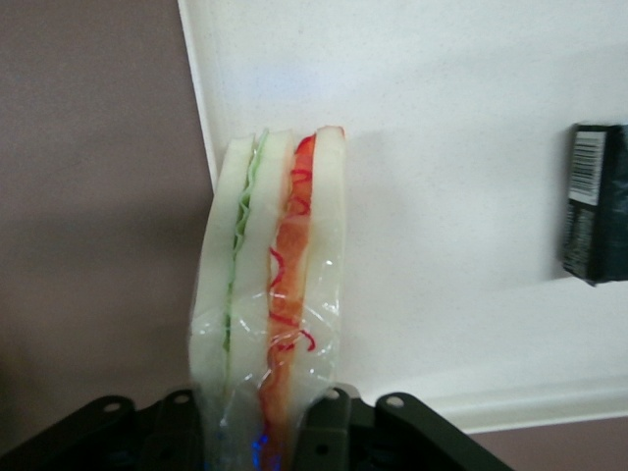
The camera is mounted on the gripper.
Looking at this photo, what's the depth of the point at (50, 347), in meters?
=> around 0.211 meters
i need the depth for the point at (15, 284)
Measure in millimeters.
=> around 199 millimeters
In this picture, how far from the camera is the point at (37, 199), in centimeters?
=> around 18.7 centimeters
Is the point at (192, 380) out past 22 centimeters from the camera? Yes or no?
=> no
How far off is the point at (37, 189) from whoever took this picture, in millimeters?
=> around 186 millimeters
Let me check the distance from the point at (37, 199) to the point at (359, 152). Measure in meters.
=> around 0.160 meters
